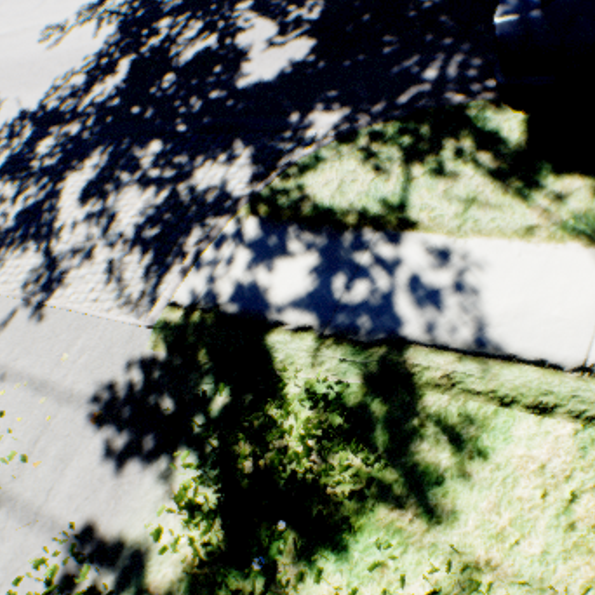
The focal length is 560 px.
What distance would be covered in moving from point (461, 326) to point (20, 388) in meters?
5.10

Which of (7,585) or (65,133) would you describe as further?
(65,133)

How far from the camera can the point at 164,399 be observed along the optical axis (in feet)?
18.0

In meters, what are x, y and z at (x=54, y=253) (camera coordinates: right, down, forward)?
(-3.29, -0.54, 8.30)

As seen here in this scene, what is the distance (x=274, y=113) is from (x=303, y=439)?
202 inches

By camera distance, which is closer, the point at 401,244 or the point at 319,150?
the point at 401,244

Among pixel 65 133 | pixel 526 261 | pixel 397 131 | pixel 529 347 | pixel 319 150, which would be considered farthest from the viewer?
pixel 65 133

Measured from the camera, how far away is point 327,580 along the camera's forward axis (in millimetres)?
3613

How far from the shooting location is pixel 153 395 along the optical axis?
5.59 metres

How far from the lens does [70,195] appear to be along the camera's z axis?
912 centimetres

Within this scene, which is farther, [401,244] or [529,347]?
[401,244]

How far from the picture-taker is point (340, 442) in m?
4.22

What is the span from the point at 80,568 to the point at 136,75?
360 inches

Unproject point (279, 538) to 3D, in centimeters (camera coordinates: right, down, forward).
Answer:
(-13, 179, 396)

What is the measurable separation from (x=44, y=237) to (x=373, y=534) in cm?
696

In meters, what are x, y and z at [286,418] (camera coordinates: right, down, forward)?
(-0.08, 1.04, 4.63)

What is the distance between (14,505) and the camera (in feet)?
18.1

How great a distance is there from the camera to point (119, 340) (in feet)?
21.1

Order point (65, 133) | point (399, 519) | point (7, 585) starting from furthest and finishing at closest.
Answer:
1. point (65, 133)
2. point (7, 585)
3. point (399, 519)

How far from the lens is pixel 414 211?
541cm

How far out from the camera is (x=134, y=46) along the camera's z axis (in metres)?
12.4

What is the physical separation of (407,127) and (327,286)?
2229mm

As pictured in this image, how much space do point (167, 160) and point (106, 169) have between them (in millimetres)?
1233
